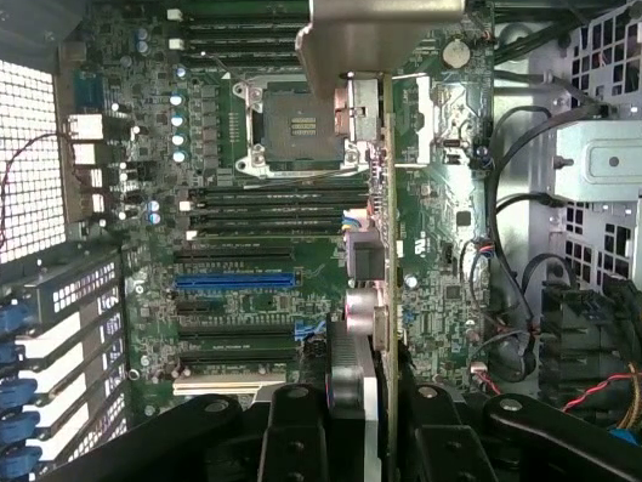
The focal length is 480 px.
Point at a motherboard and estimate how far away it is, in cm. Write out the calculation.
Location: (246, 208)
Opposite edges: (89, 213), (483, 199)
Apparent size = sqrt((483 - 89)^2 + (213 - 199)^2) = 394 px
Actual size: about 29.4 cm
Depth = focal length * actual size / apparent size = 480 * 29.4 / 394 = 35.8 cm
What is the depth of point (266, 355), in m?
0.374
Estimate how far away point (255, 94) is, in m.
0.350
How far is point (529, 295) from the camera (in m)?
0.366
